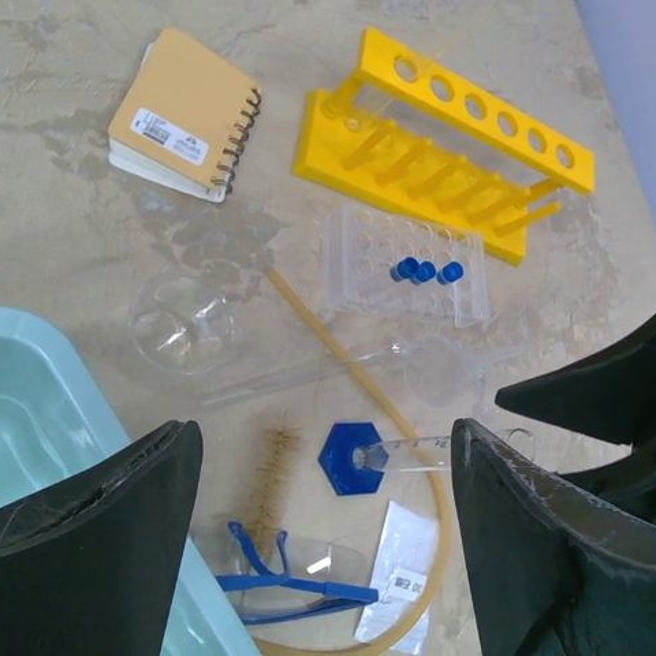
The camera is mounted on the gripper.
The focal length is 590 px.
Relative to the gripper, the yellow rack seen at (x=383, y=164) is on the right.
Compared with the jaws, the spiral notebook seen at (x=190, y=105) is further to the left in the image.
